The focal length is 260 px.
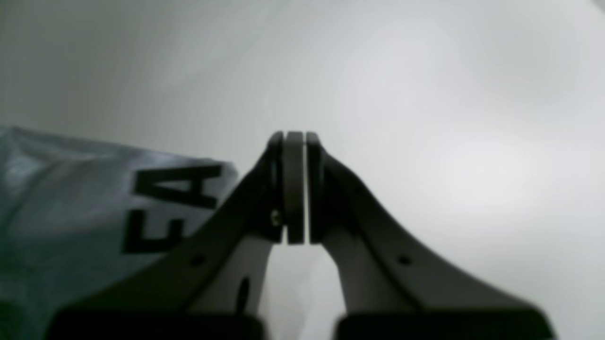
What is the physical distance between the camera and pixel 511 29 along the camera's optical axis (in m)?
0.201

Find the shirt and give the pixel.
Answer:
[170, 208]

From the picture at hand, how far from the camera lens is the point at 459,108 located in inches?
7.64

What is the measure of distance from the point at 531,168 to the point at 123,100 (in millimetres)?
304

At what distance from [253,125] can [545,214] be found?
0.226m

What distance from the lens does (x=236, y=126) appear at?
0.607 ft

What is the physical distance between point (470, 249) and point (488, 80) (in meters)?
0.128

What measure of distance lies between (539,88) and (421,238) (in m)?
0.149

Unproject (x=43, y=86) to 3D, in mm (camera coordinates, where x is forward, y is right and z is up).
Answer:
(181, -185, 60)

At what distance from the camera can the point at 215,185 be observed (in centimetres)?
18.2

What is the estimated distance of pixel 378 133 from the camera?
0.622 feet

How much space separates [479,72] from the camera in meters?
0.197

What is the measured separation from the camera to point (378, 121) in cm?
19.0

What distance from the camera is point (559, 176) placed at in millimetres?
194

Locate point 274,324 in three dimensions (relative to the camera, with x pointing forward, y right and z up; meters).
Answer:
(0.178, -0.020, -0.106)
